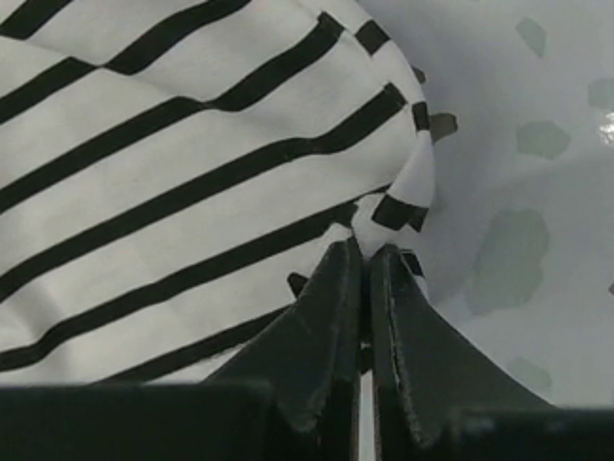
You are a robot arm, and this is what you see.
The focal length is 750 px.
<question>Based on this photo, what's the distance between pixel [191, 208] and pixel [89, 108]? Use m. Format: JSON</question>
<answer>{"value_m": 0.032}</answer>
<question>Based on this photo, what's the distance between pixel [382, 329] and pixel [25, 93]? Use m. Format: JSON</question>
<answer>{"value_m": 0.115}</answer>
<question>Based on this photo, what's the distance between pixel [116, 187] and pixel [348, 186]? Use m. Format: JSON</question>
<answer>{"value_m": 0.056}</answer>
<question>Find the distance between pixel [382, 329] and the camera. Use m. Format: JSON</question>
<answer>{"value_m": 0.099}</answer>
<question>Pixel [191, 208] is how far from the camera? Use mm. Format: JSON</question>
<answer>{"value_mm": 175}</answer>
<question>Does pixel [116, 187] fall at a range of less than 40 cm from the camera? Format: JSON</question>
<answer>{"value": true}</answer>
